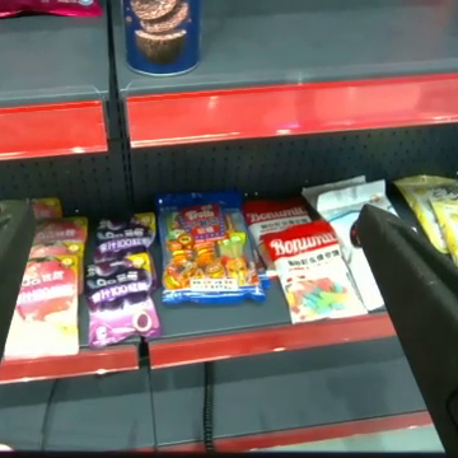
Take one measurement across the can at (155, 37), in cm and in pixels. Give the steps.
True size ≈ 6.5 cm
Opposite edges: (125, 37), (199, 37)
Size in pixels = 199 - 125 = 74 px
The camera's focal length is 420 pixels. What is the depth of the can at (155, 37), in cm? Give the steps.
Depth = focal length × true size / size in pixels = 420 × 6.5 / 74 = 36.9 cm
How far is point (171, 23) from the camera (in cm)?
34.9
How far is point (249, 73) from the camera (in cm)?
37.2
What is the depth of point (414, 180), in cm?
88.8
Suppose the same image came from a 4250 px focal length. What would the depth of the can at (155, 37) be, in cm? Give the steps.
Depth = focal length × true size / size in pixels = 4250 × 6.5 / 74 = 373.3 cm
